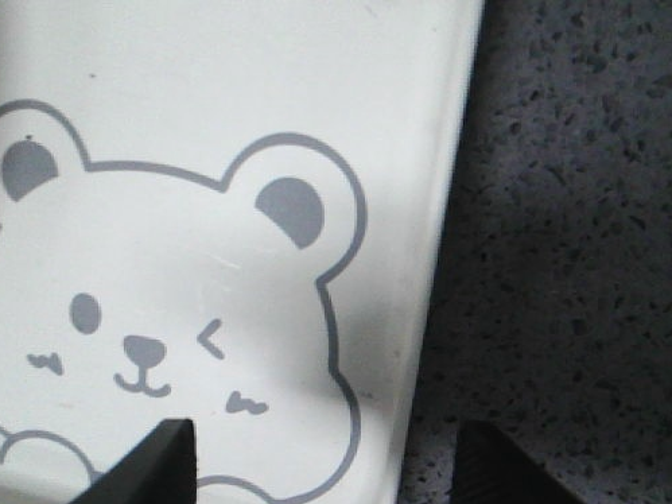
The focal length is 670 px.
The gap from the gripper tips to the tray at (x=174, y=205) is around 0.078 m.
